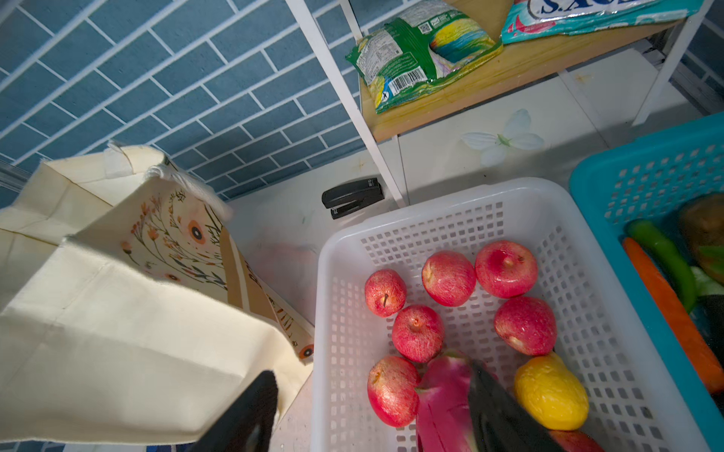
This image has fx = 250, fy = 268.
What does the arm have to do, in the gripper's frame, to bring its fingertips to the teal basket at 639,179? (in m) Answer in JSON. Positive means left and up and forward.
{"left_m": -0.266, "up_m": 0.023, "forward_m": 0.178}

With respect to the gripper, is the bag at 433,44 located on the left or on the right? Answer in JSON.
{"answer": "right"}

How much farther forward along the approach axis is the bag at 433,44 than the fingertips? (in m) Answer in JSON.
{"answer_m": 0.260}

